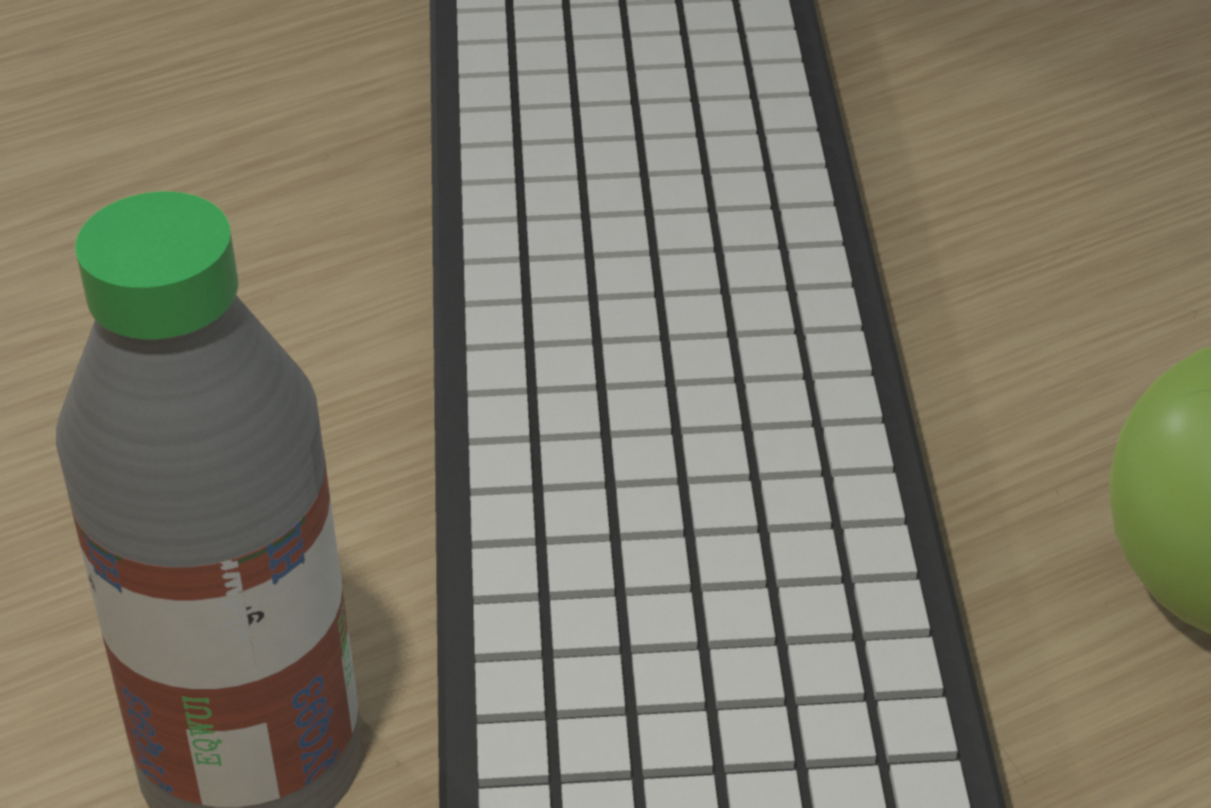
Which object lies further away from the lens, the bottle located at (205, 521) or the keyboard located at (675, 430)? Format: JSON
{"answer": "keyboard"}
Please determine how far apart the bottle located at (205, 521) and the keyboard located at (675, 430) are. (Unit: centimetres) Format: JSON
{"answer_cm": 18.4}
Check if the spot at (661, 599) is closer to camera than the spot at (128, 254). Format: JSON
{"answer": false}
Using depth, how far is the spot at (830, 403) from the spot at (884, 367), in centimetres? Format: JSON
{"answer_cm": 2.4}
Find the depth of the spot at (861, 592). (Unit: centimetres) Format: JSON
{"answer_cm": 56.2}
